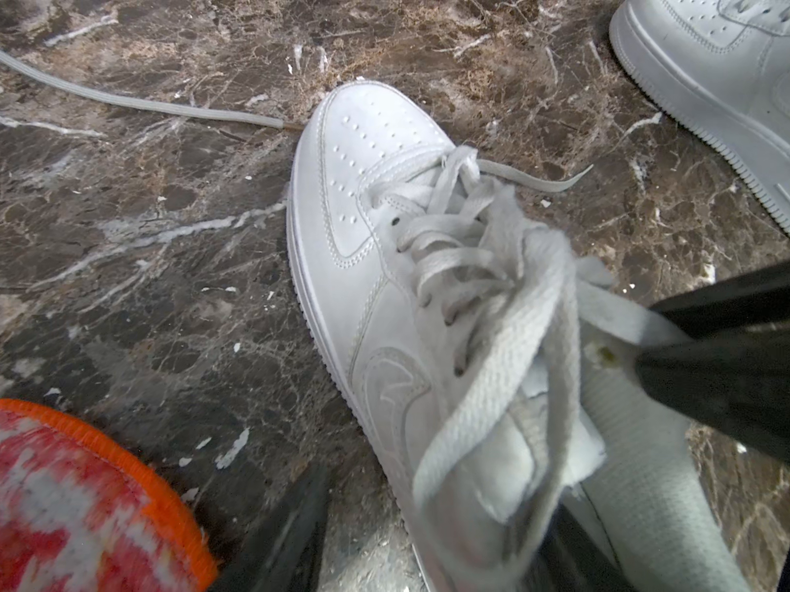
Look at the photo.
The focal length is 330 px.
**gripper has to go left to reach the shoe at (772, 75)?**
no

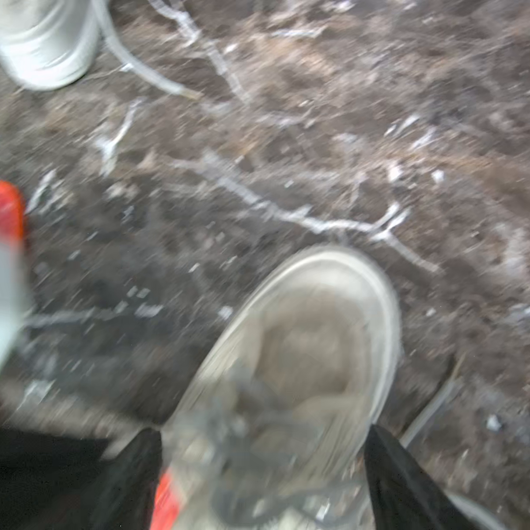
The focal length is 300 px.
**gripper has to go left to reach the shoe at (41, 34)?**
yes

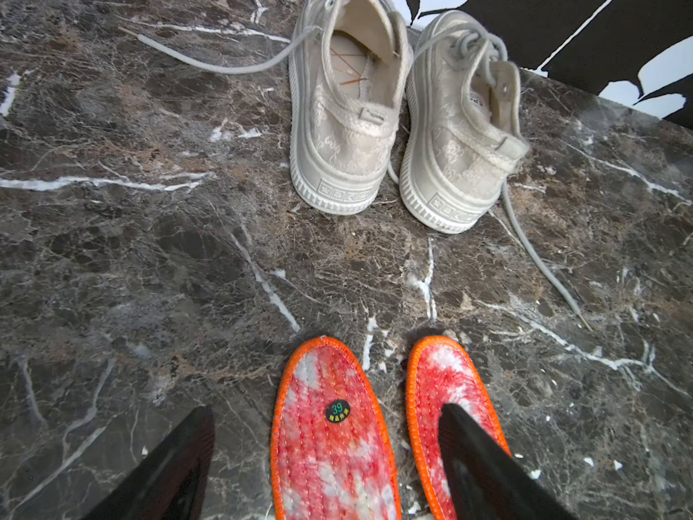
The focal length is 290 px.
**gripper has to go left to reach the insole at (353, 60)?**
no

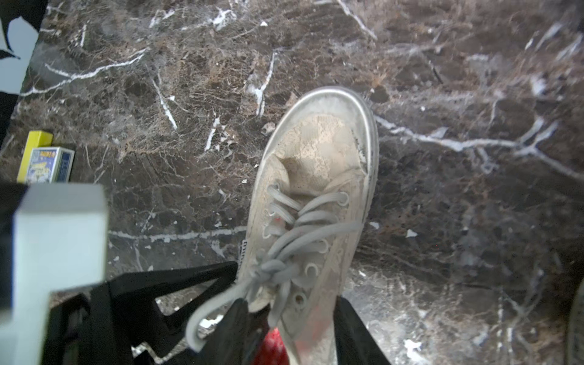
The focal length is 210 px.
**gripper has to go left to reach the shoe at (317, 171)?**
no

